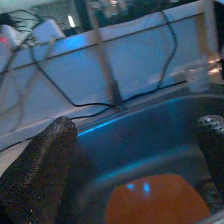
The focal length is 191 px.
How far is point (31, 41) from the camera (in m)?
0.49
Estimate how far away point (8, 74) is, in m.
0.49
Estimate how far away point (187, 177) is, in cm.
50.6
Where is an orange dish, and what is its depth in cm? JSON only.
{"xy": [157, 200], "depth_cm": 39.9}
